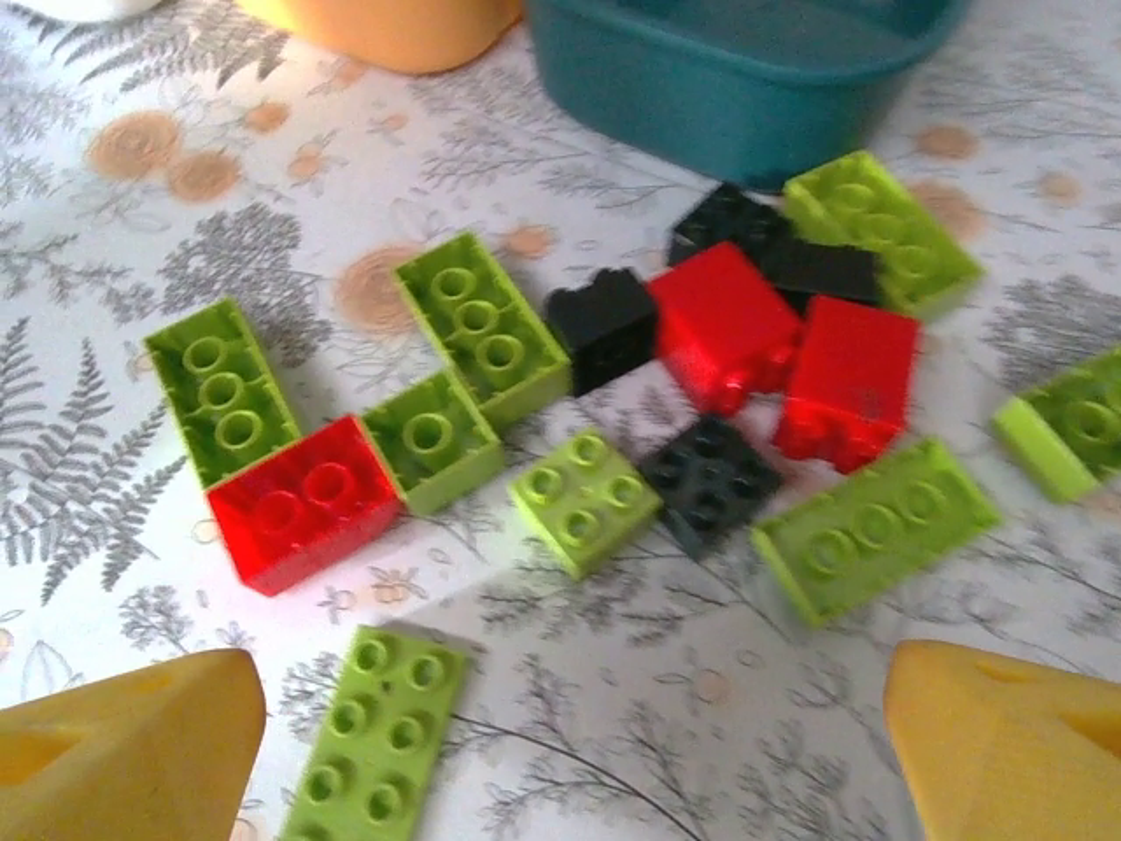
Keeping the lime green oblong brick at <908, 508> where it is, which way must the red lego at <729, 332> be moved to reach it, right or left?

right

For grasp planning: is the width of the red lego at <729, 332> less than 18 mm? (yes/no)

no

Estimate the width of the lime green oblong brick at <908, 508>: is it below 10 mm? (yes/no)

no

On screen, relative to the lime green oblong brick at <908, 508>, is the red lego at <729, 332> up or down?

up

